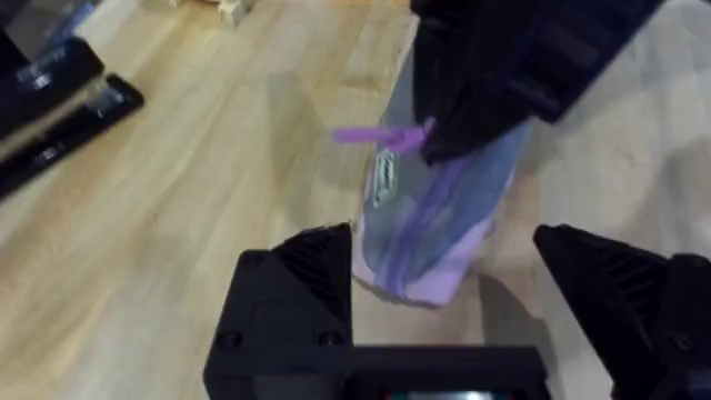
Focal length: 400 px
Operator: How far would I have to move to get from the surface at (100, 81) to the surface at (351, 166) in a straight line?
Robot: about 21.0 cm
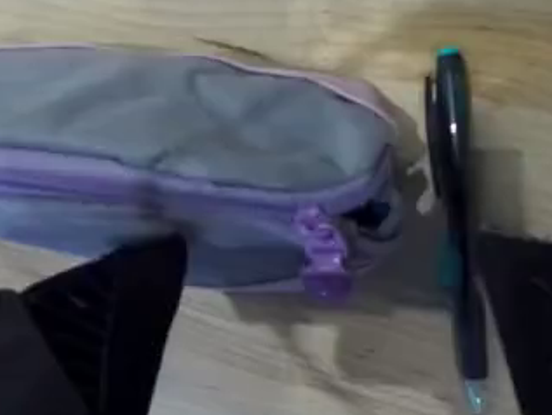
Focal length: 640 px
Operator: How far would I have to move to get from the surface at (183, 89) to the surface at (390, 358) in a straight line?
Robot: about 13.8 cm
